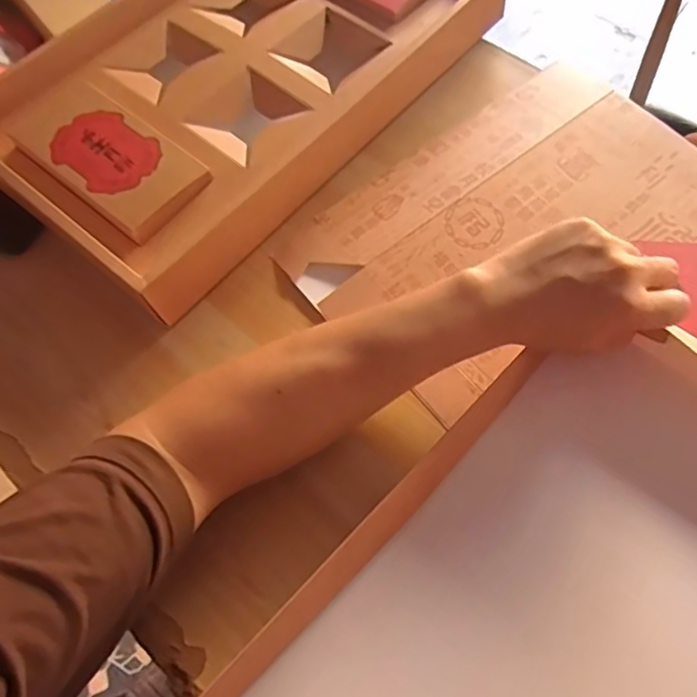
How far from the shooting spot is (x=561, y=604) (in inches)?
15.84

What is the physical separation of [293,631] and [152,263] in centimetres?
28.5

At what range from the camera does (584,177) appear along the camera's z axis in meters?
0.515

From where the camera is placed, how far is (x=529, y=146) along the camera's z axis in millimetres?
535

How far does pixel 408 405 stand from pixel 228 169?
262 mm

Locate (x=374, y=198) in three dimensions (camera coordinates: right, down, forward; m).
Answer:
(0.025, -0.134, 0.534)

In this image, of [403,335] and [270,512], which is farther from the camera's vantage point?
[270,512]

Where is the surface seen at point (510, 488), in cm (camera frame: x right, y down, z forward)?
(12.0, 10.3, 42.6)

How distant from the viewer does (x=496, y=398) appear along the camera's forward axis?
41.7 centimetres

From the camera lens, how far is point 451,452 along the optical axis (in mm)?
406

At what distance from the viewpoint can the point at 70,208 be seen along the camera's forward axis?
1.681 ft

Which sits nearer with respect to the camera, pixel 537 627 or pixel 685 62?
pixel 537 627

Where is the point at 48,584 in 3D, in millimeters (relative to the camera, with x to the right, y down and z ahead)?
(-141, 113, 297)

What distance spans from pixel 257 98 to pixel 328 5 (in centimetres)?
13.4

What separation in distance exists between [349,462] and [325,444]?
0.027m

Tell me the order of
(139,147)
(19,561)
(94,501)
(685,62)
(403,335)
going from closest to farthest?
(19,561), (94,501), (403,335), (139,147), (685,62)

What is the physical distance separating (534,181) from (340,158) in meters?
0.179

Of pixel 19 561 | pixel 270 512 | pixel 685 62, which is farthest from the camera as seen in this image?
pixel 685 62

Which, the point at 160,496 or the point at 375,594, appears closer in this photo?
the point at 160,496

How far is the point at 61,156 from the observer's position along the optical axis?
0.537m

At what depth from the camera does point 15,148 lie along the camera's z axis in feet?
1.828

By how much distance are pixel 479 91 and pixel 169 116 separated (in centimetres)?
31.3

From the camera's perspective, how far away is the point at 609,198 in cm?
50.2
